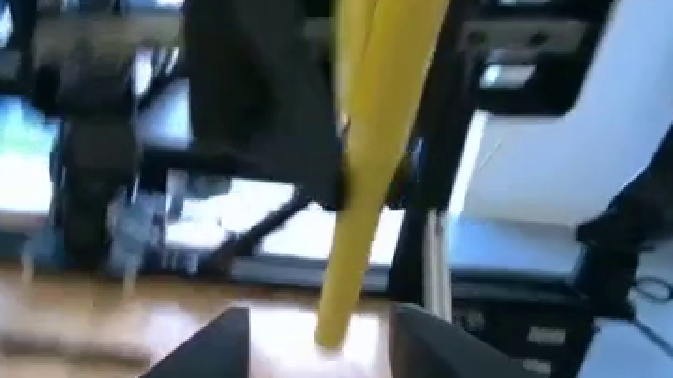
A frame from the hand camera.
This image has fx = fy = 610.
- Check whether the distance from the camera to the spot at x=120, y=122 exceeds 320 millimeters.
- Yes
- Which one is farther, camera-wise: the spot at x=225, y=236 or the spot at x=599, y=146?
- The spot at x=599, y=146
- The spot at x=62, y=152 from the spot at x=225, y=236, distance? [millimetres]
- Approx. 199 millimeters
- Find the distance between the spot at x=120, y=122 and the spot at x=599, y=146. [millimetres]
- Approx. 3408 millimeters
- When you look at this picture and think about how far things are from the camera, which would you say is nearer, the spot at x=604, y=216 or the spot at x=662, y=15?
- The spot at x=604, y=216
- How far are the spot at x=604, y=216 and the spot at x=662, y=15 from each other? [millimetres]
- Approx. 3077 millimeters
